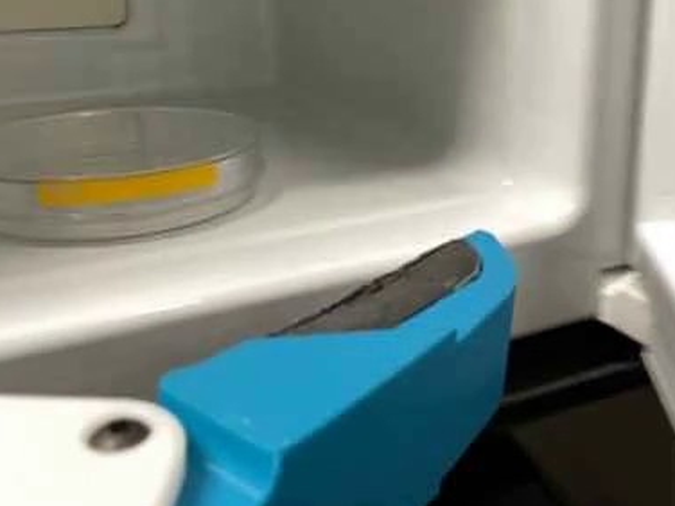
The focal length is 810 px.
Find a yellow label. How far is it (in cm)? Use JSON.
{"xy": [144, 187], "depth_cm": 21.9}
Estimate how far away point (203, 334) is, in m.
0.179
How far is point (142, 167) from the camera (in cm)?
22.3
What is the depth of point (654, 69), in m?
0.211
